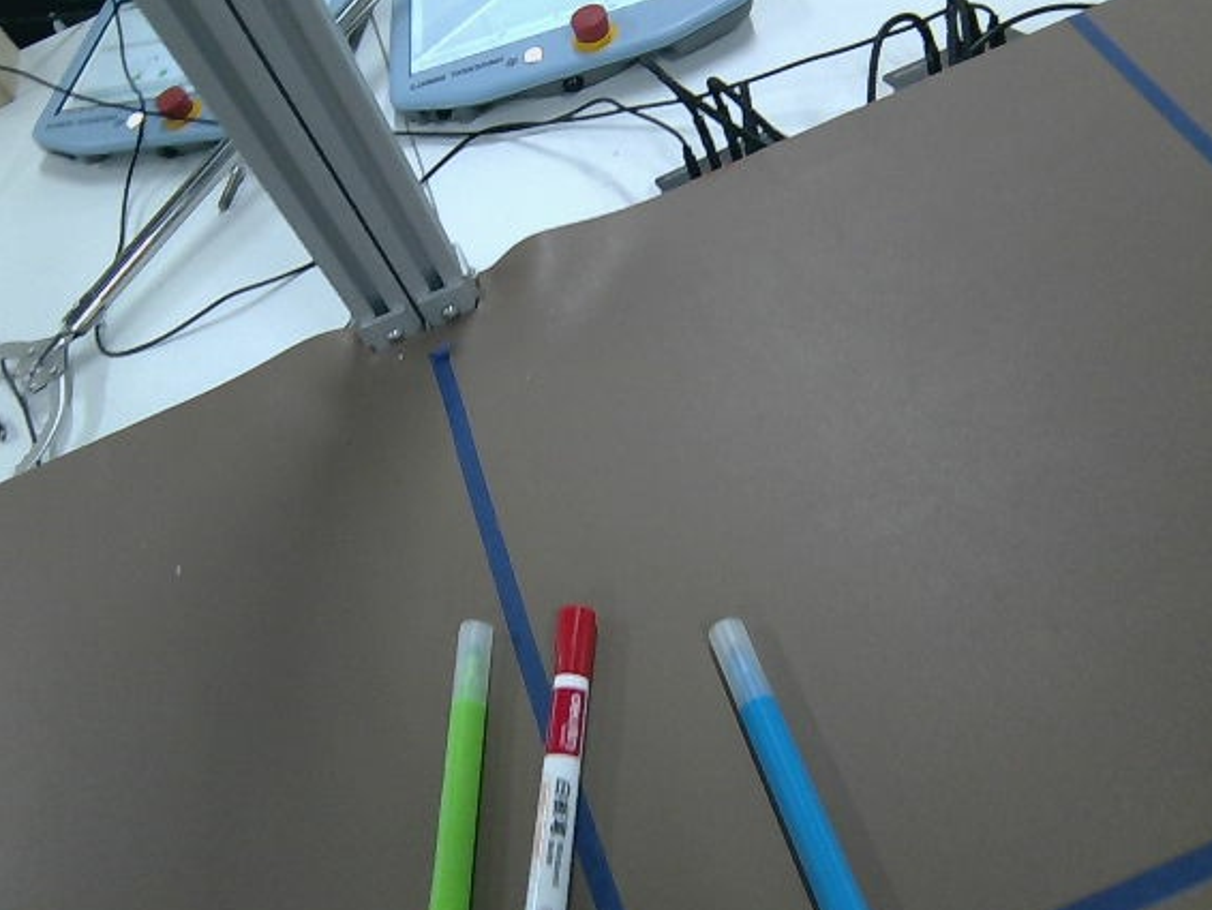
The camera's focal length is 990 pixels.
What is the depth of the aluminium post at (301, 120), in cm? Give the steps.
Real size ≈ 6.4 cm
Edge pixels: (244, 159), (363, 79)
Size in pixels = sqrt((363 - 244)^2 + (159 - 79)^2) = 143 px
Distance from the camera = focal length * real size / size in pixels = 990 * 6.4 / 143 = 44.3 cm
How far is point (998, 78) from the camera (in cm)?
54.7
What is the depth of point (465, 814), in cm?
39.9
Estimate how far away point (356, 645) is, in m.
0.46
